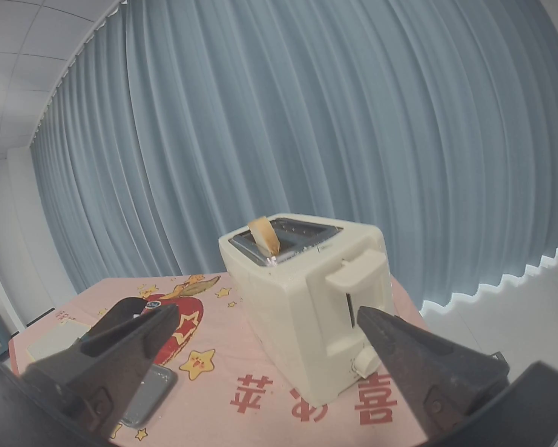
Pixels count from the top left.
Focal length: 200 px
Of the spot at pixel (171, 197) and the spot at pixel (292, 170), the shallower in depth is the spot at pixel (292, 170).
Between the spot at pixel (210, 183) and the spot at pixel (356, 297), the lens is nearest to the spot at pixel (356, 297).
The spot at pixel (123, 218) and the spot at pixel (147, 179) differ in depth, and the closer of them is the spot at pixel (147, 179).
